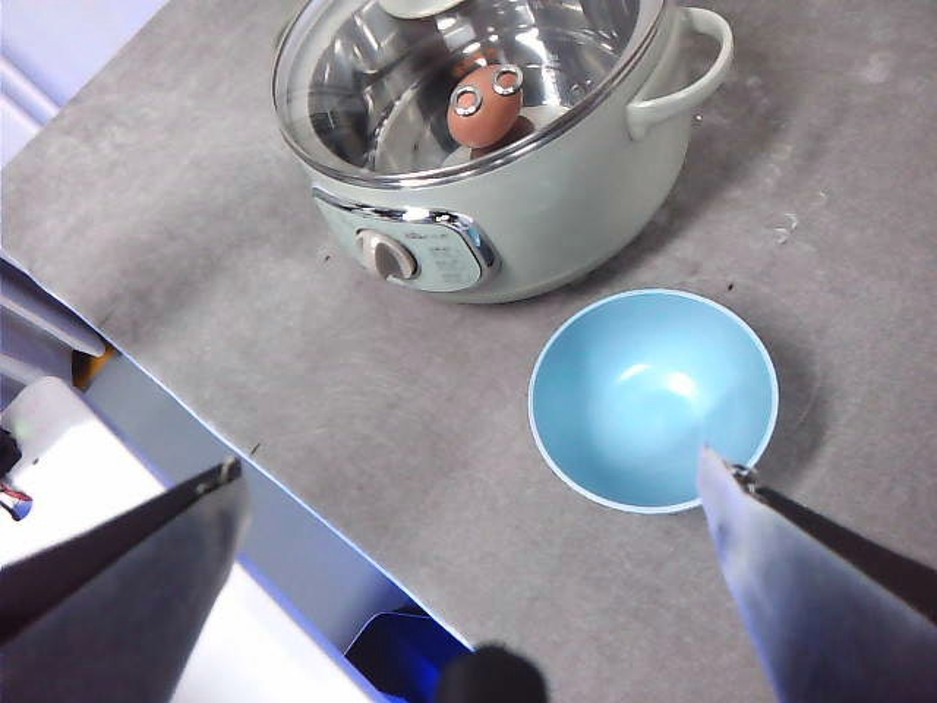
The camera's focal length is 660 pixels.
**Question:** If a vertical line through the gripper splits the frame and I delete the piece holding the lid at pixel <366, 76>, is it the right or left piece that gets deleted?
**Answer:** left

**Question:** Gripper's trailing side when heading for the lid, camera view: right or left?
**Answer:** right

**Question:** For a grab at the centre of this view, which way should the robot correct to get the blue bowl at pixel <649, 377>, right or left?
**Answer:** right

